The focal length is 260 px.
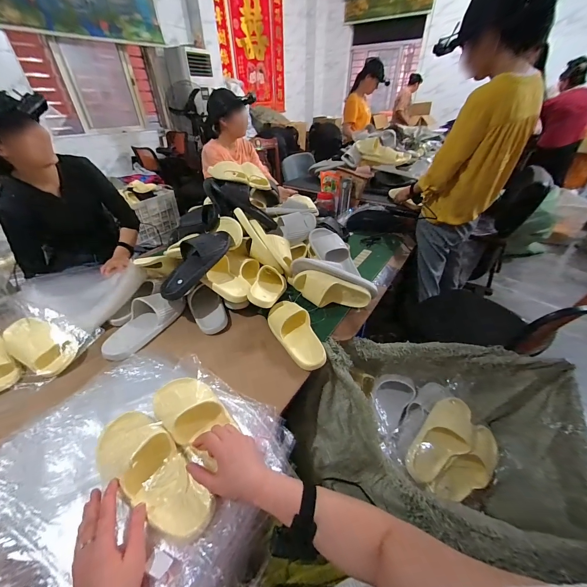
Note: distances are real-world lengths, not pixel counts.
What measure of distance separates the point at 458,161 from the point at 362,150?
972mm

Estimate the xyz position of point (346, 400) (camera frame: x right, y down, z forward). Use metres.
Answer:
(0.144, 0.291, 0.711)

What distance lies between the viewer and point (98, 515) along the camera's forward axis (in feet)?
1.24

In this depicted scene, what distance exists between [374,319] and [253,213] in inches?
50.91

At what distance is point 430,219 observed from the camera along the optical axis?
4.146 feet

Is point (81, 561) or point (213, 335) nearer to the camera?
point (81, 561)

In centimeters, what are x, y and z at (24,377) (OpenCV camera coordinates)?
(-65.8, 20.5, 64.1)

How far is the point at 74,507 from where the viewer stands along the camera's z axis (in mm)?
421

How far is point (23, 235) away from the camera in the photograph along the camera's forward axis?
110.4cm

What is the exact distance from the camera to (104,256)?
1.32 m

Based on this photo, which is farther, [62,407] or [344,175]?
[344,175]

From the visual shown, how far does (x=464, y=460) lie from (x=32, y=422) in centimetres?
100.2

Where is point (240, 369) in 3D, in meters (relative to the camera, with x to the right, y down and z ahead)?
(-0.135, 0.192, 0.667)

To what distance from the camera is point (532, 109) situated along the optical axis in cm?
99.0

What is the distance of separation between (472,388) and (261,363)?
69.0cm

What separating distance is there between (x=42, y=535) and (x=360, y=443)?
606 mm

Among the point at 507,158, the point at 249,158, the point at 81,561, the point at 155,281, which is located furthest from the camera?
the point at 249,158

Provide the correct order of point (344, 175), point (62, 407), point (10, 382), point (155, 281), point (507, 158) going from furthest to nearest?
point (344, 175), point (507, 158), point (155, 281), point (10, 382), point (62, 407)

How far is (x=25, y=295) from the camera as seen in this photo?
893 mm

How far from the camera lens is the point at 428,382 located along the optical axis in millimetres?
856

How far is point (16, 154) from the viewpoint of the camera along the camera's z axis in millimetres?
908

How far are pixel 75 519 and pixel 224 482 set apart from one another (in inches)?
9.26

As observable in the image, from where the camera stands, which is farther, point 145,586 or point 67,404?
point 67,404
